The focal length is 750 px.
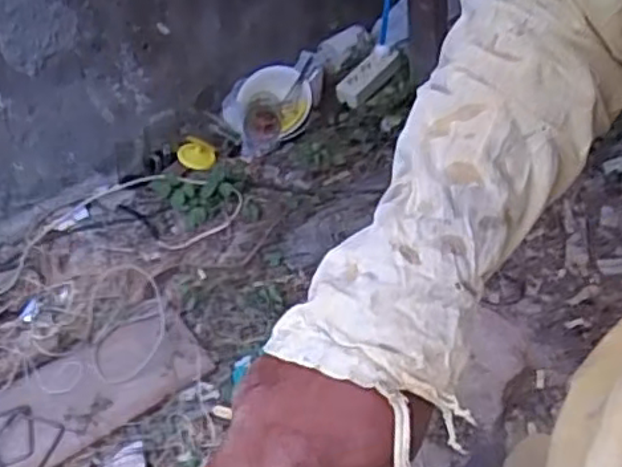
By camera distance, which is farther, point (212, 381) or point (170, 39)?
point (170, 39)

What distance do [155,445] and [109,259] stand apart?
40.7 centimetres

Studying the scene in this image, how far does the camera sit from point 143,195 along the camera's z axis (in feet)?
4.58

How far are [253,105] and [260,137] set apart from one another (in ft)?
0.21

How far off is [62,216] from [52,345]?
355 mm

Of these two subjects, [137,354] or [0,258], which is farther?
[0,258]

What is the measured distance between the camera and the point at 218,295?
117.1cm

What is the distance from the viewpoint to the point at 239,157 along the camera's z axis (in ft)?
4.83

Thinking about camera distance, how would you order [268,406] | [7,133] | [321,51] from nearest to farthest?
[268,406]
[7,133]
[321,51]

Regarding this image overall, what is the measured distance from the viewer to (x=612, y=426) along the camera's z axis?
0.37 meters

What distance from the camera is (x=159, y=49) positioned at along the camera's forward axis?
145.0 cm

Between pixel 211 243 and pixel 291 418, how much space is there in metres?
1.01

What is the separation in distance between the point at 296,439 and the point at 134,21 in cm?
123.0

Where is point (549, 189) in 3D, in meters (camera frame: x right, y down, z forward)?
(0.111, -0.021, 0.376)

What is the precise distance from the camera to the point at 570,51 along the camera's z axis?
0.37m

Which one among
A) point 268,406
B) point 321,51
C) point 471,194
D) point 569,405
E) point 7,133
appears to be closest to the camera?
point 268,406

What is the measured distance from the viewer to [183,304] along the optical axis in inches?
45.60

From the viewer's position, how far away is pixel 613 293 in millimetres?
1177

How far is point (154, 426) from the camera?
3.364ft

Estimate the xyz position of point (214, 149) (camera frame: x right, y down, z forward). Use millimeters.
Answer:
(-196, -169, 1486)

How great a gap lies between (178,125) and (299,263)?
0.46 meters

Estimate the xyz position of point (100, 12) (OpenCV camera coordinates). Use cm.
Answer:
(-38.6, -40.5, 133.0)

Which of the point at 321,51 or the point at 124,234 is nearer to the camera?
the point at 124,234
